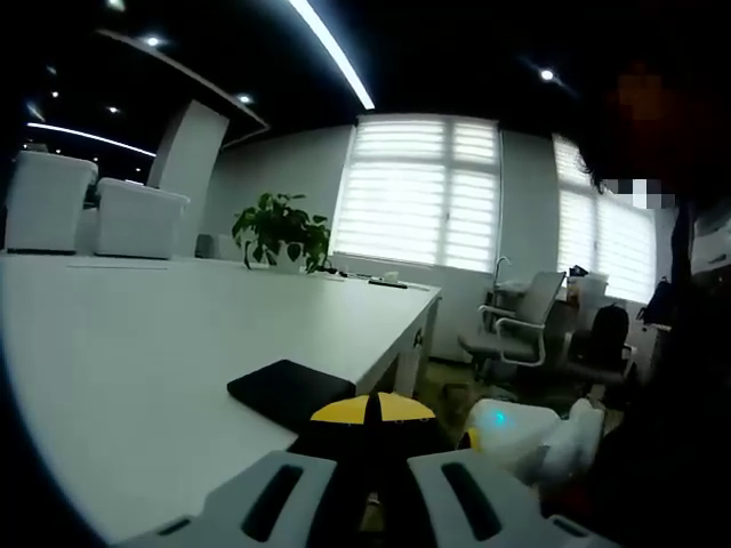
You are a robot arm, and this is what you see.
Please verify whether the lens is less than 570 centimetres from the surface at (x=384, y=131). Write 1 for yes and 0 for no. 1
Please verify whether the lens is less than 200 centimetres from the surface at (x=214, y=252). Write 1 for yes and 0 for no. 0
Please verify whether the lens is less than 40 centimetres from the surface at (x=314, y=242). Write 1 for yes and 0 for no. 0
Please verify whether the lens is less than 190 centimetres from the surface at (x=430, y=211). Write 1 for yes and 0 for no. 0
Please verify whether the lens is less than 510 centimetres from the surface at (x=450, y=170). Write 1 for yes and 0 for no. 1
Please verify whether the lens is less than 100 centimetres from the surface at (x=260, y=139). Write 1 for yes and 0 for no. 0
